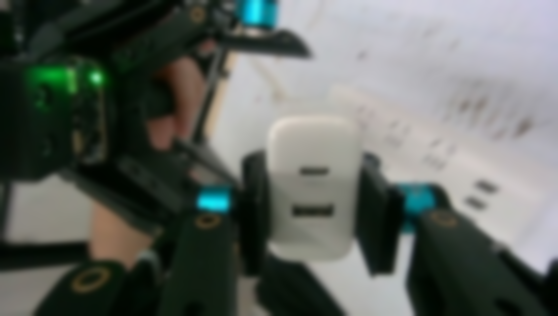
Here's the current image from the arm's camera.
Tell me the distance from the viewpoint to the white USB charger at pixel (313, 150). about 9.1 centimetres
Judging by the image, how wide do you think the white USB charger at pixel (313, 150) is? about 2.9 centimetres
